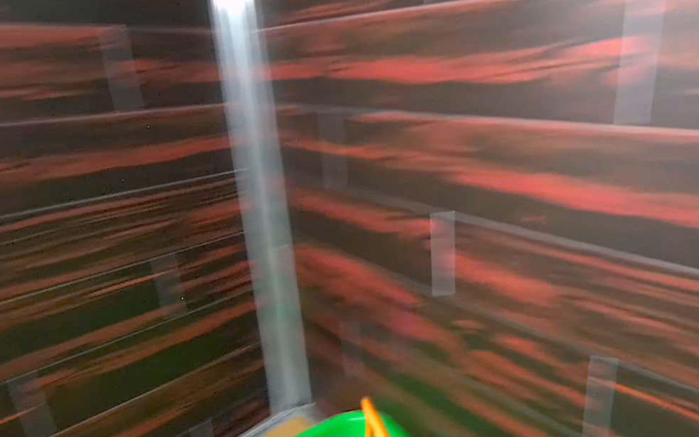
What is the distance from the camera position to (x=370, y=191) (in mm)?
732

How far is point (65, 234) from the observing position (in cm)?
80.7

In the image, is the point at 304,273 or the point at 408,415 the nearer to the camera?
the point at 408,415

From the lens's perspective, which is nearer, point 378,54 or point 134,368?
point 378,54

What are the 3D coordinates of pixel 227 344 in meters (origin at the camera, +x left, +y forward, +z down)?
(0.243, 1.012, 0.246)

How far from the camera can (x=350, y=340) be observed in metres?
0.877

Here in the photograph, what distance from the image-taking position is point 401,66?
2.054 feet

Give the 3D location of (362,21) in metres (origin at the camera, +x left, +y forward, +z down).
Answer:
(-0.023, 0.666, -0.241)

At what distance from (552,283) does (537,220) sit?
2.71 inches

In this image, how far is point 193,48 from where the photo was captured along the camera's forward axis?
887mm

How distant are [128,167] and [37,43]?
0.188 metres

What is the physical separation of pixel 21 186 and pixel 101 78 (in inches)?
7.29

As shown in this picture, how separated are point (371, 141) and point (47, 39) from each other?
1.543ft

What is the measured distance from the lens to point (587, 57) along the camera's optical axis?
1.423 ft

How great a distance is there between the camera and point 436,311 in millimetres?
669

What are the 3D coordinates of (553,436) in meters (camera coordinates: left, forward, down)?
(-0.257, 0.548, 0.255)

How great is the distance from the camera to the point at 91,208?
32.45 inches

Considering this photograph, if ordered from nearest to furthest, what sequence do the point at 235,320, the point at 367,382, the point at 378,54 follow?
1. the point at 378,54
2. the point at 367,382
3. the point at 235,320

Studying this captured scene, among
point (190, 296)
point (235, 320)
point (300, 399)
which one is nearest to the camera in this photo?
point (190, 296)

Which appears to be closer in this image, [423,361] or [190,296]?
[423,361]

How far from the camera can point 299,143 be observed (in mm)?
859

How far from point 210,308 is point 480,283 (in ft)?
1.920

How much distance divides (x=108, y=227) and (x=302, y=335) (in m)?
0.404
